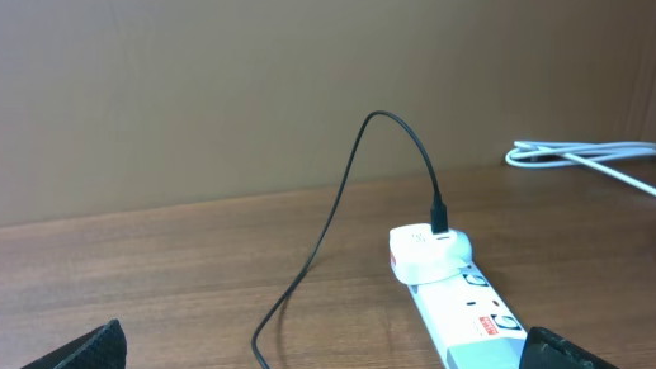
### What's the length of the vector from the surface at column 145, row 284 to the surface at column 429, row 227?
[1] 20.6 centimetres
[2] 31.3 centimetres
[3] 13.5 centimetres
2

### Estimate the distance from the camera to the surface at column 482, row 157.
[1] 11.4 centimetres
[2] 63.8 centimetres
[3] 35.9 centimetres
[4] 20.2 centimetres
2

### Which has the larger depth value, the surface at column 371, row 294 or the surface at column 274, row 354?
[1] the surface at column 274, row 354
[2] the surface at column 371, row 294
2

